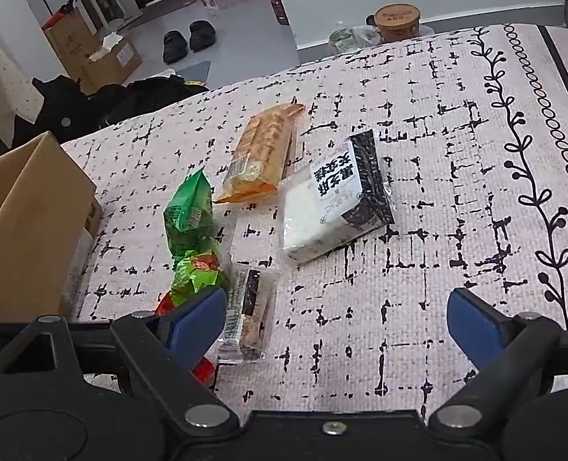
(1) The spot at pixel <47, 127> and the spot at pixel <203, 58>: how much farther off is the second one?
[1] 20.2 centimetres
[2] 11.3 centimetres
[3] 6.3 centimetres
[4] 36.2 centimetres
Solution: [4] 36.2 centimetres
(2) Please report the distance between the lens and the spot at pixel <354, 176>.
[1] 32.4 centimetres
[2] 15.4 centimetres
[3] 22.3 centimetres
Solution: [3] 22.3 centimetres
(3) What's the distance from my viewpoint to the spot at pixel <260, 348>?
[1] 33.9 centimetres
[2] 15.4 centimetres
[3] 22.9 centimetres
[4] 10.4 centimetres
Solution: [3] 22.9 centimetres
